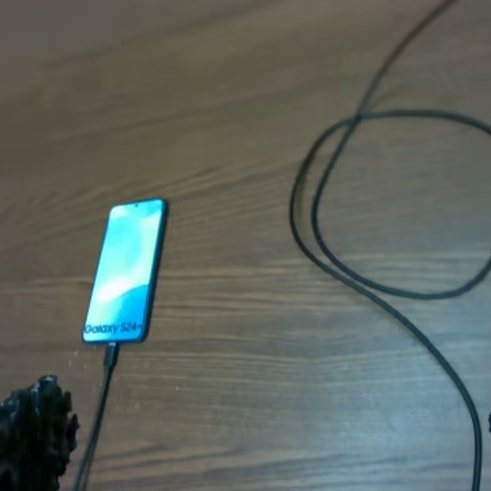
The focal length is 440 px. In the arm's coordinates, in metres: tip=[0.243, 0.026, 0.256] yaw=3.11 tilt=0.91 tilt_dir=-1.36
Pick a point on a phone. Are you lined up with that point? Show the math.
Phone: at (124, 284)
Where the gripper would land, going straight down: (398, 441)
Offset right in the picture ≈ -0.265 m
Offset up in the picture ≈ 0.148 m
Picture right, in the arm's axes = (cos(yaw), sin(yaw)) = (cos(3.11), sin(3.11)) = (-1.000, 0.032)
Picture up, in the arm's axes = (-sin(yaw), cos(yaw)) = (-0.032, -1.000)
Move = offset right × picture right + offset up × picture up = -0.265 × (-1.000, 0.032) + 0.148 × (-0.032, -1.000) = (0.260, -0.156) m
New position = tip + move = (0.243, 0.026) + (0.260, -0.156) = (0.503, -0.130) m
Length of the move = √(0.260² + (-0.156)²) = 0.303 m
Lined up (within 0.02 m)? 0.303 ≥ 0.02, so no
